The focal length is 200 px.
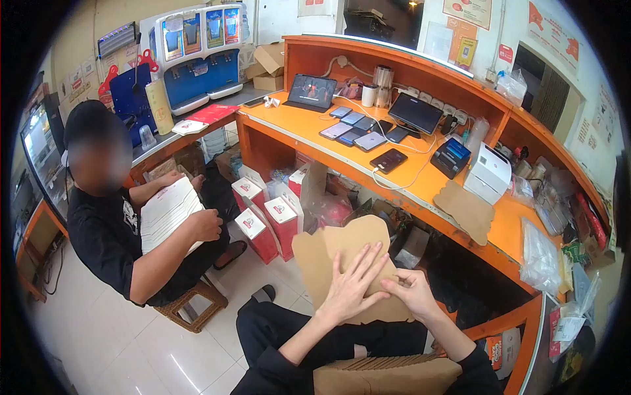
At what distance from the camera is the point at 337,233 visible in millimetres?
389

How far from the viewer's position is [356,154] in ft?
2.39

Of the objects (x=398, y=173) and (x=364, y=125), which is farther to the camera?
(x=364, y=125)

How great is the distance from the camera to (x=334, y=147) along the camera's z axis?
2.508 ft

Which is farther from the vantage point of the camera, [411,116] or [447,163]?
[411,116]

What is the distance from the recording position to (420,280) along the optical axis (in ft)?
0.95

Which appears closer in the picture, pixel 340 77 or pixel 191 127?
pixel 191 127

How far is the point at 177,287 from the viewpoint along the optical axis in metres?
0.64

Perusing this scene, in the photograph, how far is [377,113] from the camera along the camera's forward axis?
109.6 centimetres

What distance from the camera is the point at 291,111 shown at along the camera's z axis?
3.273ft

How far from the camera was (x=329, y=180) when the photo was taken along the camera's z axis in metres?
1.61

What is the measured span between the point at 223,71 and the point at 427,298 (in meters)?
1.63

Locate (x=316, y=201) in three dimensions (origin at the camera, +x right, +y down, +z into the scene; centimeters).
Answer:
(-2.5, 0.9, 110.5)

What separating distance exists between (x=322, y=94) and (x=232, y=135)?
4.460 ft

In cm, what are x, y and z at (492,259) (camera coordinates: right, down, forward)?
(59.4, 20.5, 48.8)

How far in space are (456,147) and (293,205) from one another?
89.6 cm

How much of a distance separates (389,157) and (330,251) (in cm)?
50.7

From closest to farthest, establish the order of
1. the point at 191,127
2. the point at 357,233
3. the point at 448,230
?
the point at 357,233, the point at 448,230, the point at 191,127

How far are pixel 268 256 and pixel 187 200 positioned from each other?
75.2cm

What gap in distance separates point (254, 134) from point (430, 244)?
1382mm

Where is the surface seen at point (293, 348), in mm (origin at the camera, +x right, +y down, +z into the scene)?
(-52, 282, 307)

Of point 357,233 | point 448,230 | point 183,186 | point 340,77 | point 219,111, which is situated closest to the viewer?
point 357,233

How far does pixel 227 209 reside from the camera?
142.5 centimetres
